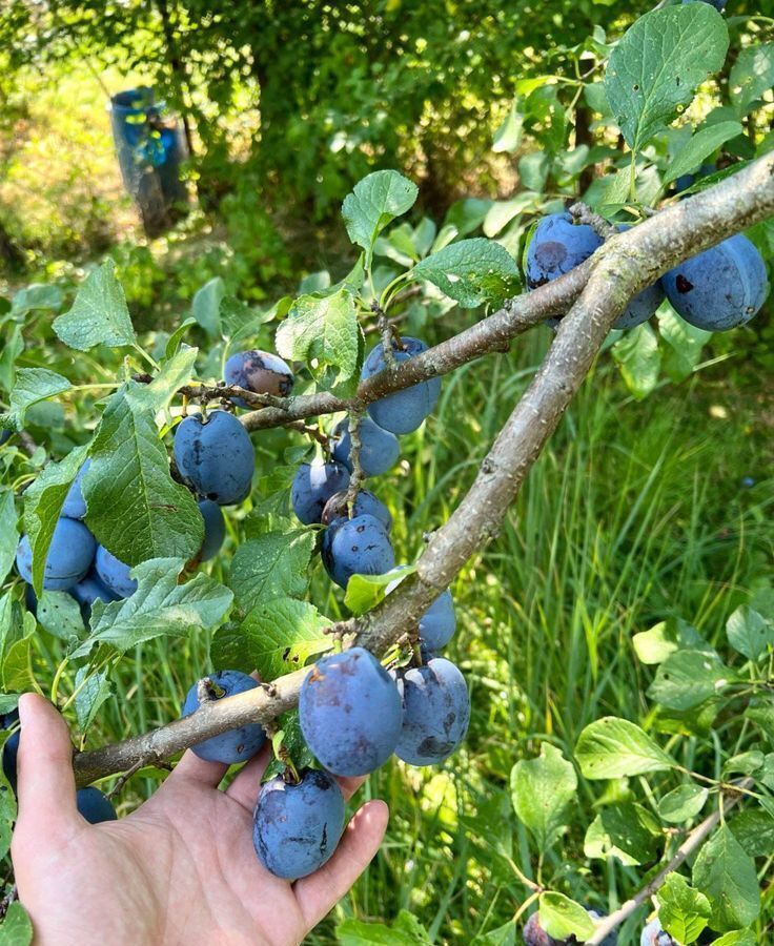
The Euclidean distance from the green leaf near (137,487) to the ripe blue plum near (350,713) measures 137 mm.
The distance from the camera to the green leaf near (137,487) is 536 mm.
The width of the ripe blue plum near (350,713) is 35 mm.
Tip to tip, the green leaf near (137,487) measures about 67 mm.
